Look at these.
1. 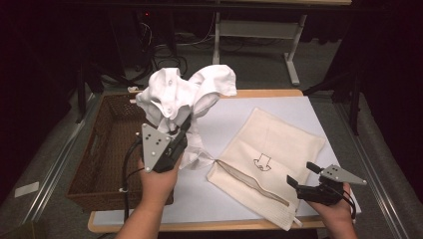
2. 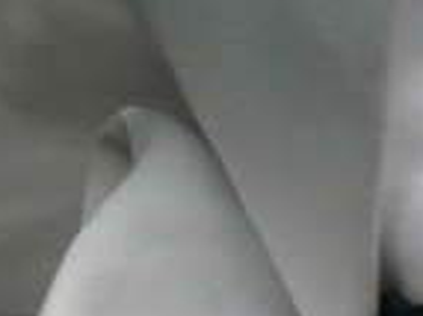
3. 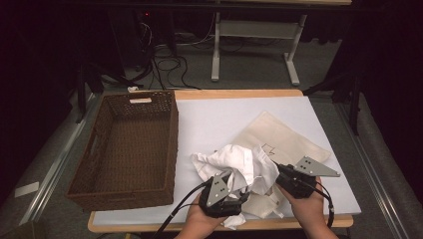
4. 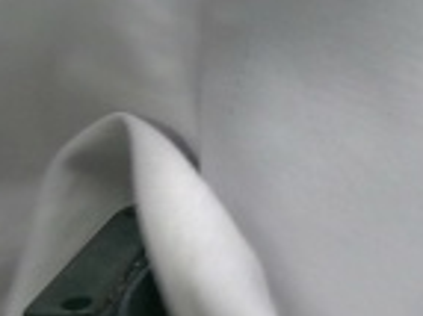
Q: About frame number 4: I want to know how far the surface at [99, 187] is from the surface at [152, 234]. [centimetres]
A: 3.9 cm
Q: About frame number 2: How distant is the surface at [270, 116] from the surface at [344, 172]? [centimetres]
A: 1.0 cm
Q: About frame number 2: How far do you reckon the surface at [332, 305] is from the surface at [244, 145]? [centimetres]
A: 2.0 cm
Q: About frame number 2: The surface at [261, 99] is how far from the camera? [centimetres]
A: 6.8 cm
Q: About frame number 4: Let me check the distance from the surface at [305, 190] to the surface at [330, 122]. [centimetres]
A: 1.3 cm
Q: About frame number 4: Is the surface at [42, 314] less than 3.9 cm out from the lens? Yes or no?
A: no
